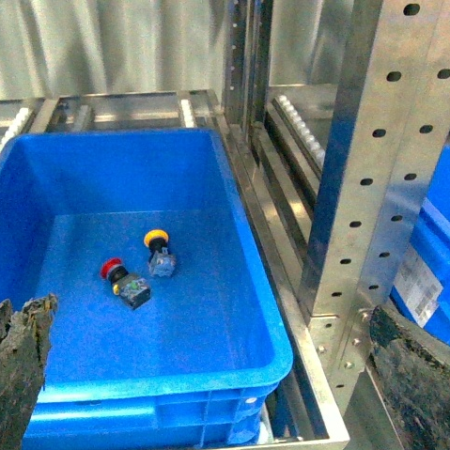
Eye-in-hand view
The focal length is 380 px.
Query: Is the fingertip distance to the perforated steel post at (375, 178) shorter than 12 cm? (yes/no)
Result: no
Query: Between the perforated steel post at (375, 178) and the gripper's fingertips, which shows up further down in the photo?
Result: the gripper's fingertips
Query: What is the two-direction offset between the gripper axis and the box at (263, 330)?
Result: 6.8 cm right, 17.7 cm down
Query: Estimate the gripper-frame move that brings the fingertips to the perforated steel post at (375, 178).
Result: 16.7 cm right, 5.8 cm down, 23.7 cm forward
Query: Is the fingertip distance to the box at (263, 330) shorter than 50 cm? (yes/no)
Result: yes
